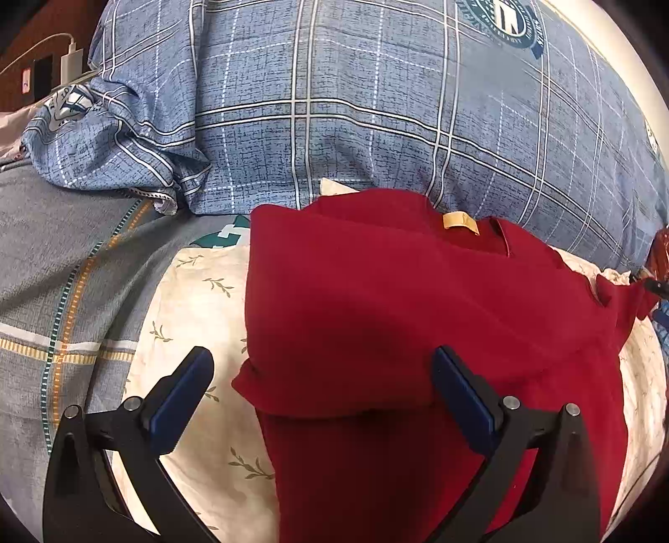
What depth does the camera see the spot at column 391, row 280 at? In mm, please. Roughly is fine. 146 mm
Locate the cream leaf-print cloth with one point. column 197, row 317
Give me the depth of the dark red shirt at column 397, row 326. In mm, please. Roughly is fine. 130 mm
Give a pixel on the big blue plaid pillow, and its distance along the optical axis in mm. column 355, row 104, 201 mm
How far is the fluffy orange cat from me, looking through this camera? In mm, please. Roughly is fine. I can't tell, because I don't see any fluffy orange cat.
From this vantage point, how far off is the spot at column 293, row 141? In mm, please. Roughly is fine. 223 mm
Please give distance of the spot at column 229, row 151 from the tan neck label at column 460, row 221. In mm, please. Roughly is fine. 249 mm
